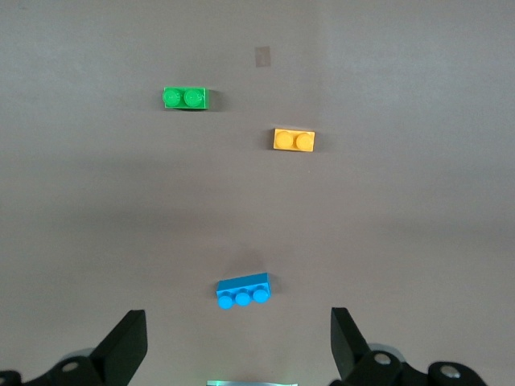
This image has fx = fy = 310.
In the photo, do the fingertips sit to the right or to the left of the small yellow-orange two-stud plastic block near (x=286, y=140)?
[A] left
[B] right
[A] left
Is the green two-stud brick near (x=187, y=98) beyond a 20 cm straight-line reach from the fingertips of the gripper?
[A] No
[B] Yes
[B] Yes
To drag the blue brick near (x=244, y=289) across to the green two-stud brick near (x=187, y=98), does it go up or down in the image?
[A] down
[B] up
[B] up
Which direction in the image, down or up, should the small yellow-orange two-stud plastic block near (x=286, y=140) be moved toward the blue brick near (x=244, y=289)?
[A] down
[B] up
[A] down
